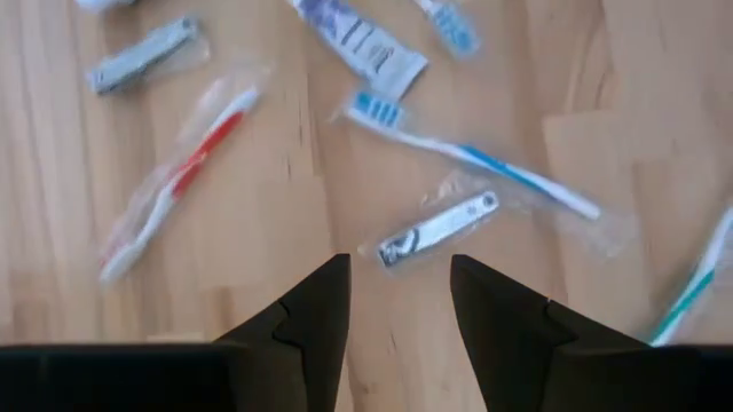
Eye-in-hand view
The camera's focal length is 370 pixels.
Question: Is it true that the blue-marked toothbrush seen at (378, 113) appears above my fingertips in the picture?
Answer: yes

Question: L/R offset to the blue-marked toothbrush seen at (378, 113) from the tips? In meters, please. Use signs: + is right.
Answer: -0.005

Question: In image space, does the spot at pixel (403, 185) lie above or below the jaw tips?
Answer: above

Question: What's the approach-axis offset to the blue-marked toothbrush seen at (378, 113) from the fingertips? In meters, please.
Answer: 0.134

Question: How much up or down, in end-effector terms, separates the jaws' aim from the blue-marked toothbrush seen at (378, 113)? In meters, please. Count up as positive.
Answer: 0.033

